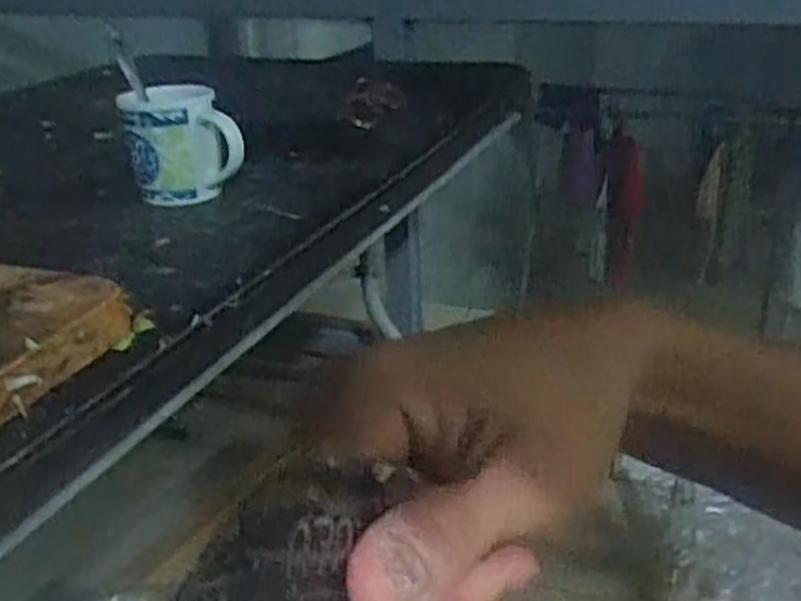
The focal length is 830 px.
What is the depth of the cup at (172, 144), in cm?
74.9
